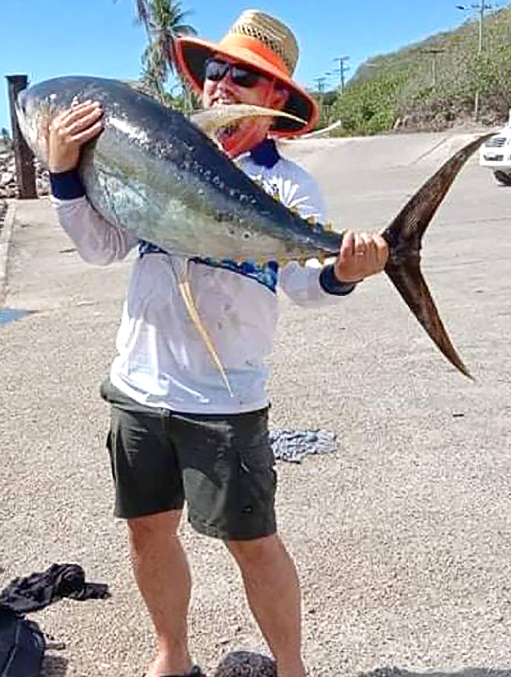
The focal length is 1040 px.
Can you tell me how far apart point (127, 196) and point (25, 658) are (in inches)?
64.0

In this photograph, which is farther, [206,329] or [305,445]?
[305,445]

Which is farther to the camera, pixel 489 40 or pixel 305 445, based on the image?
pixel 489 40

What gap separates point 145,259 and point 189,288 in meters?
0.23

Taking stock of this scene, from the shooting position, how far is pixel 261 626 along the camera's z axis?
306 centimetres

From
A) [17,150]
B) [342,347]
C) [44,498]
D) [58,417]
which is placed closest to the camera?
[44,498]

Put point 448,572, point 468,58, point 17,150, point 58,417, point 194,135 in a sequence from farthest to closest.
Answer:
point 468,58, point 17,150, point 58,417, point 448,572, point 194,135

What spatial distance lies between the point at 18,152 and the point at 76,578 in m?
24.7

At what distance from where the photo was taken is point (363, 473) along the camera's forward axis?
5.26m

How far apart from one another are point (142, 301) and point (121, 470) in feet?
1.63

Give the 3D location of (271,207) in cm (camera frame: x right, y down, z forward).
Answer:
(4, -33, 260)

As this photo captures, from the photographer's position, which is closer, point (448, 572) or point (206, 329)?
point (206, 329)

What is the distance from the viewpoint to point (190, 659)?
337cm

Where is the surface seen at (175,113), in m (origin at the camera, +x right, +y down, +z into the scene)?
(-0.20, -0.57, 2.64)

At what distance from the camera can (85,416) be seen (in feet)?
21.3

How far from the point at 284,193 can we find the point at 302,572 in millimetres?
1875

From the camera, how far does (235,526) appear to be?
9.42 ft

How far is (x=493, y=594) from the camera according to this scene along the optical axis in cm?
393

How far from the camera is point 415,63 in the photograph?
2793 inches

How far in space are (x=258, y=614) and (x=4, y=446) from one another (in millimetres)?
3202

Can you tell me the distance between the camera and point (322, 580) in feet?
13.4

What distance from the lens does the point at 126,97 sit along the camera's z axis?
2651 mm

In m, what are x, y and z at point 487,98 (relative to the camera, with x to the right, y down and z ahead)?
(9.54, -9.84, 43.03)
